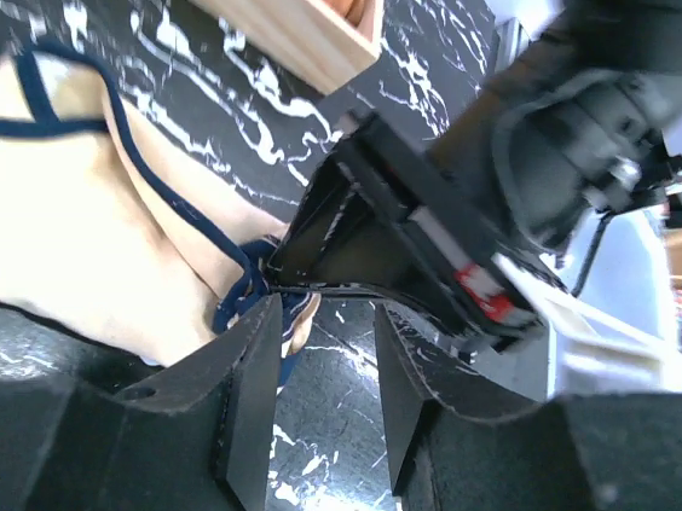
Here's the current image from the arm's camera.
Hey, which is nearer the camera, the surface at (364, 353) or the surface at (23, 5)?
the surface at (23, 5)

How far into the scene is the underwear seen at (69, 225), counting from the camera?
0.186 meters

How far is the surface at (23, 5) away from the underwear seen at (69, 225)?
0.102 meters

